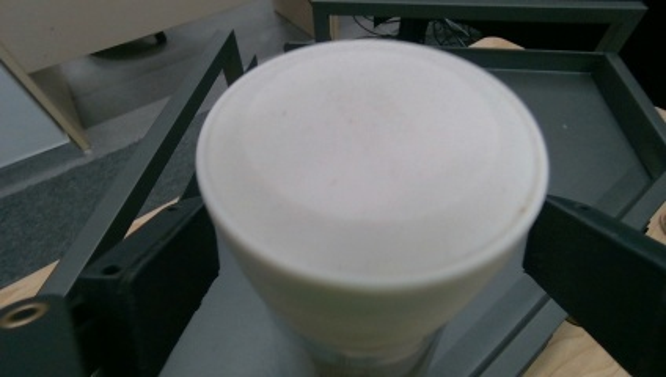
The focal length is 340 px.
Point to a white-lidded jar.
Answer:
[369, 195]

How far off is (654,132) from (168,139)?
11.89 inches

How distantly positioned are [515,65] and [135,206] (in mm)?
309

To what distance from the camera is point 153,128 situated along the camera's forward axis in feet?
0.591

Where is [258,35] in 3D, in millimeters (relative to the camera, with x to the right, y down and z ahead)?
(-399, -837, 1852)

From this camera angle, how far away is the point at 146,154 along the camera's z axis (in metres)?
0.169

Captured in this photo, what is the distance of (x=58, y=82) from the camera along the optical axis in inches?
57.04

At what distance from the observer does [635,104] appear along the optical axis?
24.0 centimetres

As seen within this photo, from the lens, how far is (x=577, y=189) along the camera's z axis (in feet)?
0.707

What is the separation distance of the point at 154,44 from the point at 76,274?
2.059 m

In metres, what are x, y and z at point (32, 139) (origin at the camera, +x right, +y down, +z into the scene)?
(-1.072, -0.177, 1.208)

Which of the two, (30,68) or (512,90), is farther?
(30,68)

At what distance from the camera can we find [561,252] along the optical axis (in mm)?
80

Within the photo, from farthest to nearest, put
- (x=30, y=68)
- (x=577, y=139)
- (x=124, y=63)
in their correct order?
(x=124, y=63), (x=30, y=68), (x=577, y=139)

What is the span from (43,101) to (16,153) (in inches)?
8.96

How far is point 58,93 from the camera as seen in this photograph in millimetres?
1340

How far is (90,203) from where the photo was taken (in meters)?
1.164

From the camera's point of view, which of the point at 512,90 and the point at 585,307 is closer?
the point at 585,307
